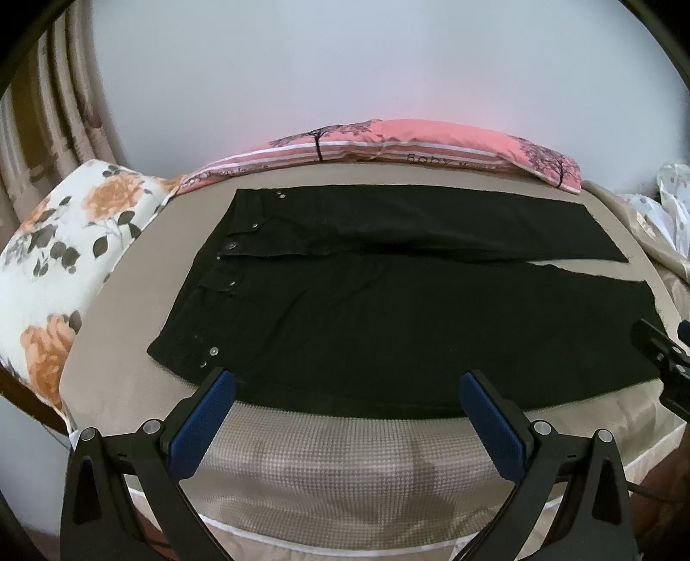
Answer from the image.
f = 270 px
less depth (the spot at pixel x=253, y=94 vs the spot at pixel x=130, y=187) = spot at pixel x=130, y=187
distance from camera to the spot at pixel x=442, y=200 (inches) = 16.2
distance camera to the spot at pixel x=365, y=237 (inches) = 12.9
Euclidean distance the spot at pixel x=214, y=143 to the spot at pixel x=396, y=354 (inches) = 31.9
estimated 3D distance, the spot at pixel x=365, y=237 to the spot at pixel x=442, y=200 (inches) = 7.3
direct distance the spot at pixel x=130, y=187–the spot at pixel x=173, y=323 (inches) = 18.8
